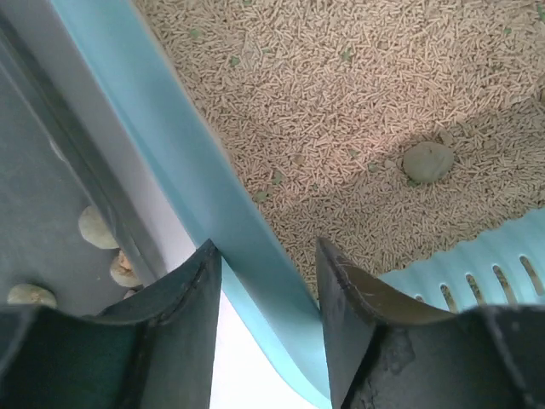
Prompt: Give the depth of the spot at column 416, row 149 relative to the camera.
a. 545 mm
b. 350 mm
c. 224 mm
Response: c

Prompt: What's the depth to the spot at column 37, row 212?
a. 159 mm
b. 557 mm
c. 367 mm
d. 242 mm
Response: d

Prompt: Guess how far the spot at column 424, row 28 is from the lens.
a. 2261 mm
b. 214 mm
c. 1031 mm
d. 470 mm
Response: b

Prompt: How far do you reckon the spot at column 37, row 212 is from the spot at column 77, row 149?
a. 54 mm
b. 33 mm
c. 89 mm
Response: c

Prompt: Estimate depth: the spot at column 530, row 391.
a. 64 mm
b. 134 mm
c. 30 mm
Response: c

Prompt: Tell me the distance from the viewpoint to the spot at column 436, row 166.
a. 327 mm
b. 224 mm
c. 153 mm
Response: b

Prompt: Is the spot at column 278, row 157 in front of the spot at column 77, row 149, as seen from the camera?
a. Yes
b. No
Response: b

